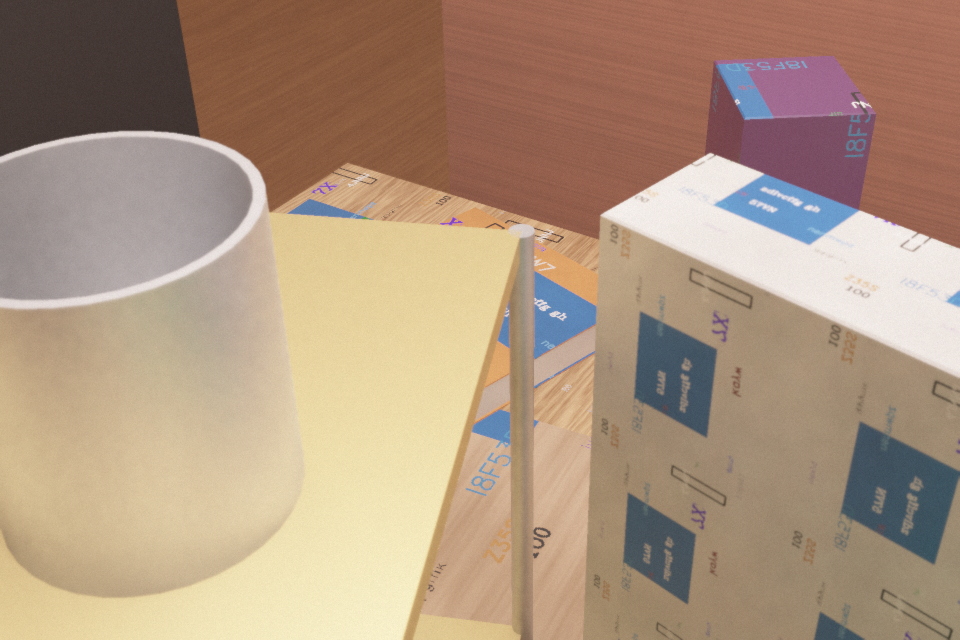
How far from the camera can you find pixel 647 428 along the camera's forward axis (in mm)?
380

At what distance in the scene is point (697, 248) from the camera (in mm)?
336

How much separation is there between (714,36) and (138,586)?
747 millimetres

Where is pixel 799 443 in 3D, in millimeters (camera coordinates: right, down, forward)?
(90, 35, 335)

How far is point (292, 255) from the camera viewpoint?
1.437 ft

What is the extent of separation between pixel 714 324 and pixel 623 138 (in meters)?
0.71

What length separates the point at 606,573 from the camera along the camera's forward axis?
43.2 centimetres

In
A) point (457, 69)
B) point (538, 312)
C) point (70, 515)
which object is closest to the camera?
point (70, 515)

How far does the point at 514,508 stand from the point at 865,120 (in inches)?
10.53

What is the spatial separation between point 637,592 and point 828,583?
0.09 m

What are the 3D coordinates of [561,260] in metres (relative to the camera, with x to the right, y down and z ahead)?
(0.056, -0.041, 0.822)

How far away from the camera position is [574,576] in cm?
61.7

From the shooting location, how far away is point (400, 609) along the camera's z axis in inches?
11.79

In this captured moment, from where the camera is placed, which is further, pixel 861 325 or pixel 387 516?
pixel 387 516

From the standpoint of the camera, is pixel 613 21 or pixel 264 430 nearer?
pixel 264 430

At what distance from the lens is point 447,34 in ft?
3.55

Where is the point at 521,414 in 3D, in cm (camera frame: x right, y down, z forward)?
(1.7, 3.9, 49.4)

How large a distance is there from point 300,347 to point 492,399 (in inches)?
13.40

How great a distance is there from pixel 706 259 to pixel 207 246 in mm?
139

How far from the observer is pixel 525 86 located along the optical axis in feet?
3.49

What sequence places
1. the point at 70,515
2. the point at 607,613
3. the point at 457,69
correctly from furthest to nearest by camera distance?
the point at 457,69 → the point at 607,613 → the point at 70,515

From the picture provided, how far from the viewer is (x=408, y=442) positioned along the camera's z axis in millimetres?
351
